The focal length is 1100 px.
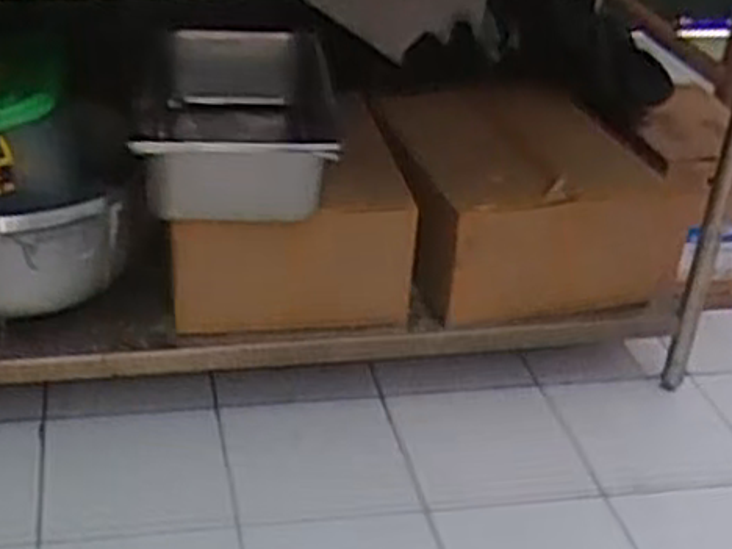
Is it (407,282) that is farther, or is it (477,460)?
(407,282)

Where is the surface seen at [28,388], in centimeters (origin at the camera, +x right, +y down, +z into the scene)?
(-56.6, 19.2, 181.0)

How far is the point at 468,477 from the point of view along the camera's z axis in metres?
1.800

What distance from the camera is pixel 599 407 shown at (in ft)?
6.520

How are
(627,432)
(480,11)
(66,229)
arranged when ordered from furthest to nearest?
1. (480,11)
2. (627,432)
3. (66,229)

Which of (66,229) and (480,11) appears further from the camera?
(480,11)

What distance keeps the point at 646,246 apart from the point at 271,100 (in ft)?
2.438

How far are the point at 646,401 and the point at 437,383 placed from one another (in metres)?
0.376

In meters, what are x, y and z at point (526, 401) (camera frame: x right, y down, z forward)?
(0.290, 0.230, 2.020)

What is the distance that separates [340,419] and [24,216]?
2.295 ft

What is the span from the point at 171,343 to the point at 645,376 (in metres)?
0.873

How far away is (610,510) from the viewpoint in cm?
179.3

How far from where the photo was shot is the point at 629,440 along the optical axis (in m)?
1.922

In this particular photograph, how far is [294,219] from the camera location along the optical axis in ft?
5.936

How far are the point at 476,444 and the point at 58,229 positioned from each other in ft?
2.568

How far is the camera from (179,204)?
5.776ft

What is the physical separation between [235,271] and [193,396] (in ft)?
0.761

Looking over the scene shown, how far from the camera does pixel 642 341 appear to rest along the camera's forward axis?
2021mm

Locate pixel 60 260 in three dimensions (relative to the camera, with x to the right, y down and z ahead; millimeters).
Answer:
(-505, -23, 1784)

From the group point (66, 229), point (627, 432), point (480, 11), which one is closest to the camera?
point (66, 229)

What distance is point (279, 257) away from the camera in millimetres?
1892

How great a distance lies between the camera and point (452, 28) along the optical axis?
86.01 inches
